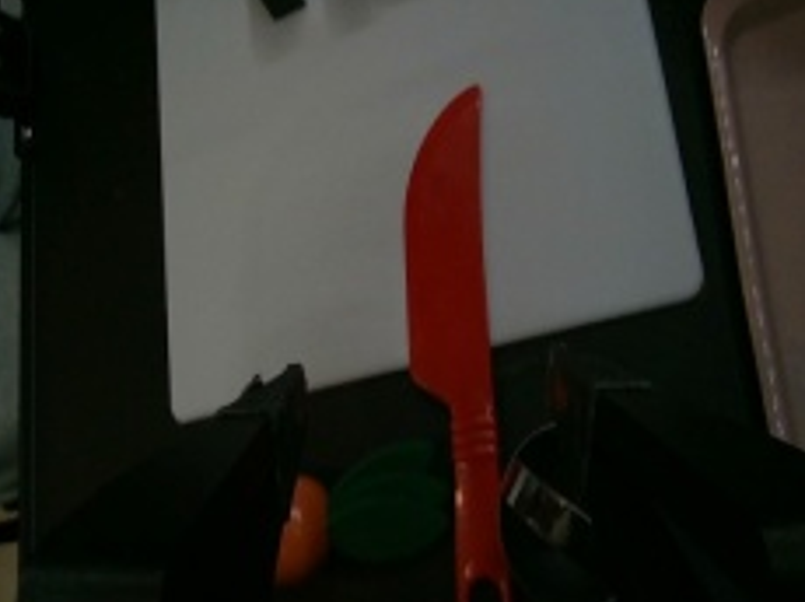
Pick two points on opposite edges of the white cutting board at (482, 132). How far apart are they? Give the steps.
Real size ≈ 27.2 cm
Endpoints: (161, 145), (668, 125)
Apparent size = √((668 − 161)² + (145 − 125)²) = 507 px
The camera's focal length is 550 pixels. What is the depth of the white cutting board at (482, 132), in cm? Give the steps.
Distance = focal length × real size ÷ apparent size = 550 × 27.2 ÷ 507 = 29.5 cm
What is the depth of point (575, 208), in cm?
25.5
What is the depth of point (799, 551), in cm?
7.1
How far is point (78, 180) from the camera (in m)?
0.336
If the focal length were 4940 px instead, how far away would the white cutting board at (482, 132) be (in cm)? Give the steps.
Distance = focal length × real size ÷ apparent size = 4940 × 27.2 ÷ 507 = 265.0 cm
